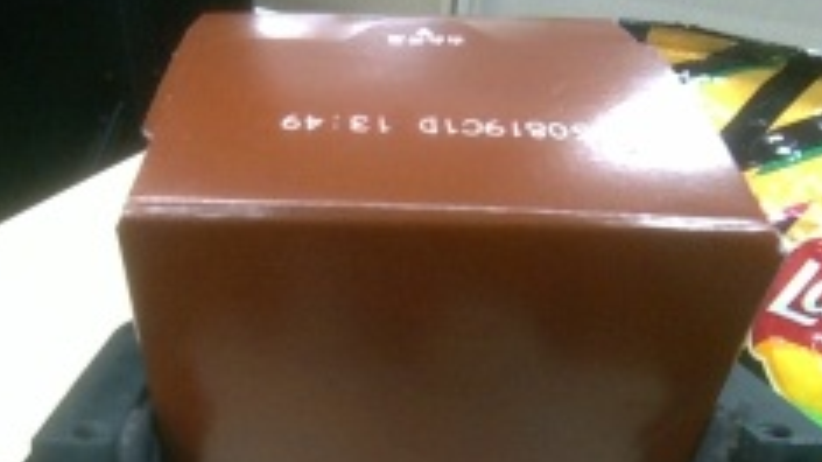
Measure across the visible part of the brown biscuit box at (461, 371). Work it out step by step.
Actual size: about 5.4 cm
Edge pixels: (152, 371), (725, 371)
Size in pixels = 725 - 152 = 573 px
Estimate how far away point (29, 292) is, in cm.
43.5
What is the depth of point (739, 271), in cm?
6.4
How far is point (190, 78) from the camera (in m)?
0.077
